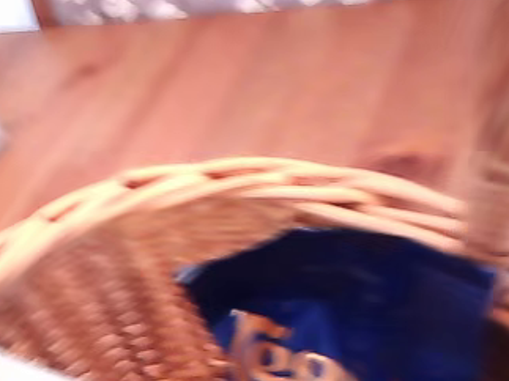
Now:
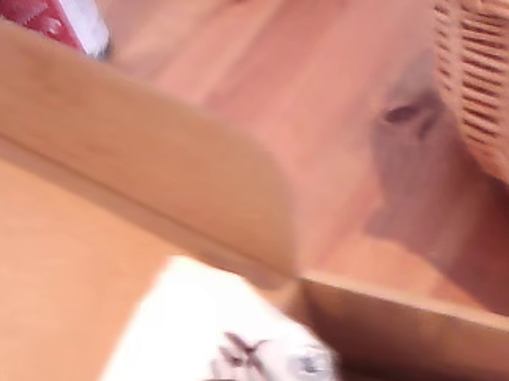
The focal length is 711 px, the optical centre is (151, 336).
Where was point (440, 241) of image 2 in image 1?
out of view
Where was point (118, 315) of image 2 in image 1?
out of view
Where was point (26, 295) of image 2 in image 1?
out of view
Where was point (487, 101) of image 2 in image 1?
out of view
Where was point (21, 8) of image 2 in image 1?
out of view
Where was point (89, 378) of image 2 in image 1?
out of view
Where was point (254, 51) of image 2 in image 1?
out of view
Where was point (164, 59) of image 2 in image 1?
out of view
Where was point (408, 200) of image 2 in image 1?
out of view
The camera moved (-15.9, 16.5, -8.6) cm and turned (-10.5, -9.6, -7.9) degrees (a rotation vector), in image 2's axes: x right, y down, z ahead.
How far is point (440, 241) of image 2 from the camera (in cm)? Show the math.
Match in image 1: out of view, so can't triangulate
Depth by eye ≈ 33.1 cm
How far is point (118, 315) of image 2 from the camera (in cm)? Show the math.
Match in image 1: out of view, so can't triangulate
Depth by eye ≈ 26.8 cm
